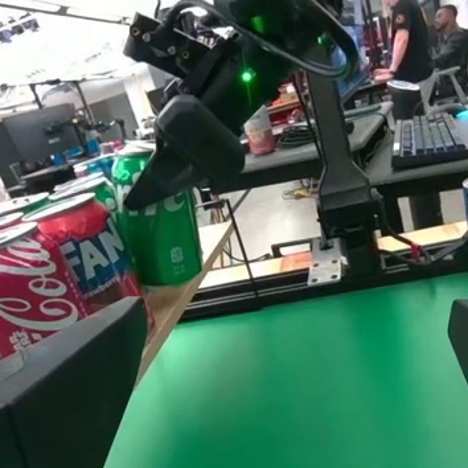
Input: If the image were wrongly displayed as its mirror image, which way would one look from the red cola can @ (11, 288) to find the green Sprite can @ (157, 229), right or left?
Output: Left.
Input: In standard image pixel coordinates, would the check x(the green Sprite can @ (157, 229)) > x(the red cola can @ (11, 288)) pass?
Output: Yes.
